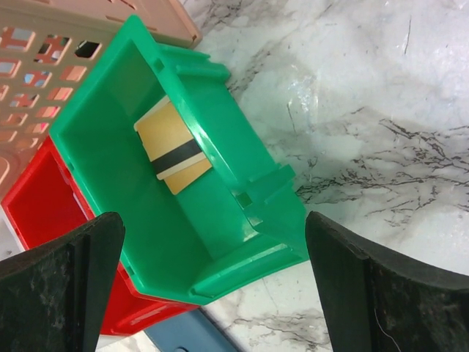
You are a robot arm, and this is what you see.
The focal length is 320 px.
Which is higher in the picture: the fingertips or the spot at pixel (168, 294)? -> The fingertips.
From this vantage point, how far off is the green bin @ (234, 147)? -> Around 187 millimetres.
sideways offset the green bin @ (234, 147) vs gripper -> Right 12 millimetres.
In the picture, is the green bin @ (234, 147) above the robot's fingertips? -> Yes.
